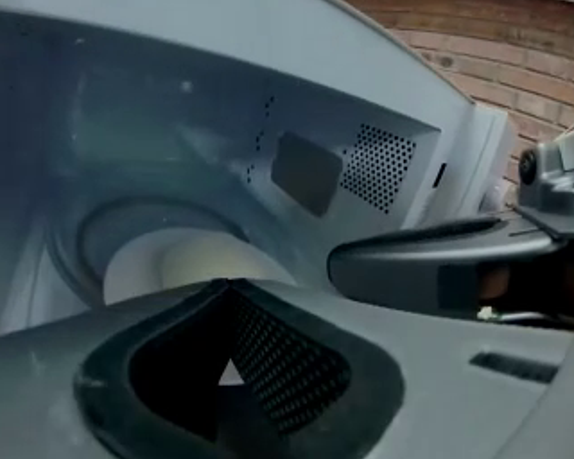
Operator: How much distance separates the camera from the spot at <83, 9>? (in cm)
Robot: The camera is 4.0 centimeters from the spot at <83, 9>.
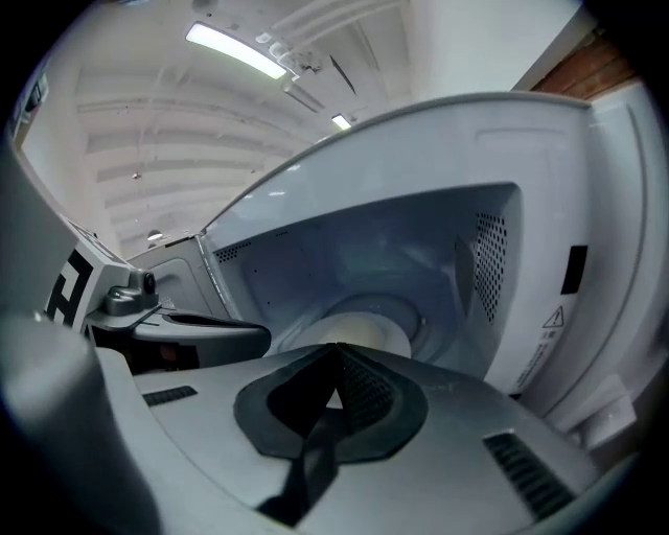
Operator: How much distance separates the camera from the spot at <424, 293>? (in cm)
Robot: The camera is 27.1 centimeters from the spot at <424, 293>.
